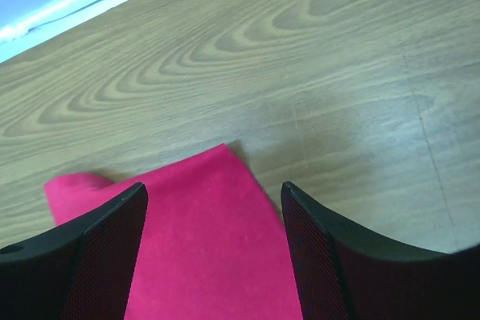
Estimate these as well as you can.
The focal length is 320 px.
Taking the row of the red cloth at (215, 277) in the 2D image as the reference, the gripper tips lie above it.
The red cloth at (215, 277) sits 10.3 cm from the gripper's fingertips.
